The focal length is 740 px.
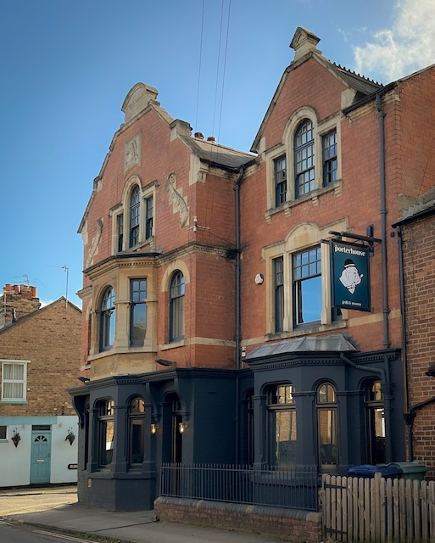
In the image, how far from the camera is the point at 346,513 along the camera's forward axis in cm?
1347

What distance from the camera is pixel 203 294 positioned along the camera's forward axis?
20.5 metres

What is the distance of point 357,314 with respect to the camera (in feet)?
55.6

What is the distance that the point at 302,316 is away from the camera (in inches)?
741

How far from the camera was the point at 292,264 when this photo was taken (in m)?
19.2

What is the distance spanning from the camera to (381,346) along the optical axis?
16219 millimetres

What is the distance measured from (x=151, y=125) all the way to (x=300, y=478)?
41.5 feet

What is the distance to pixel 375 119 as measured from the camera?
56.2 ft

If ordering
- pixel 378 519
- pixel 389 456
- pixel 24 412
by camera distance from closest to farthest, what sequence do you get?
pixel 378 519
pixel 389 456
pixel 24 412

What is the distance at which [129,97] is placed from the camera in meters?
25.3

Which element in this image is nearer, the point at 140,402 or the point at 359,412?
the point at 359,412

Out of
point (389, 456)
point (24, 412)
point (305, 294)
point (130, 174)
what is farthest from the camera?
point (24, 412)

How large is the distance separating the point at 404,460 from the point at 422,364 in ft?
6.68

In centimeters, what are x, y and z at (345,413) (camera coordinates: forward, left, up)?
(1656, -286, -317)

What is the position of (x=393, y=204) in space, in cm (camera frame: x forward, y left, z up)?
(1642, -388, 147)

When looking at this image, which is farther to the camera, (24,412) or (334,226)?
(24,412)

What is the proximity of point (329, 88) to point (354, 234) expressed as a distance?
4336mm

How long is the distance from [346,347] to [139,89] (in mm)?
12553

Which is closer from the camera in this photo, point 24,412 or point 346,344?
point 346,344

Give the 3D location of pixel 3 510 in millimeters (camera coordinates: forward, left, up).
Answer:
(23281, 6701, -7485)

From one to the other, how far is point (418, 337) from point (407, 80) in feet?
19.5

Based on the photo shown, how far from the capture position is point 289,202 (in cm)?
1936

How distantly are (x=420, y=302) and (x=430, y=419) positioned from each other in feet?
7.87
